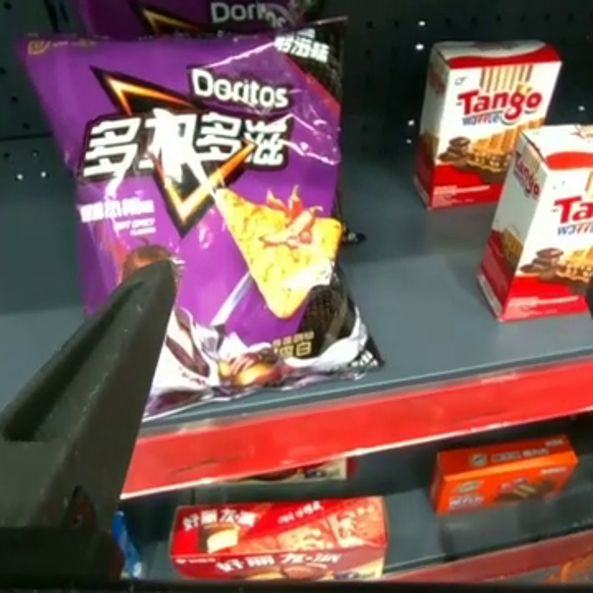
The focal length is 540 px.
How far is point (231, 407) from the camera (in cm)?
34.9
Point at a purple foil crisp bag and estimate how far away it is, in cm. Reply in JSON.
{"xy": [196, 117], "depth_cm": 30.5}
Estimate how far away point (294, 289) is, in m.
0.324
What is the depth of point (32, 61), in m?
0.317
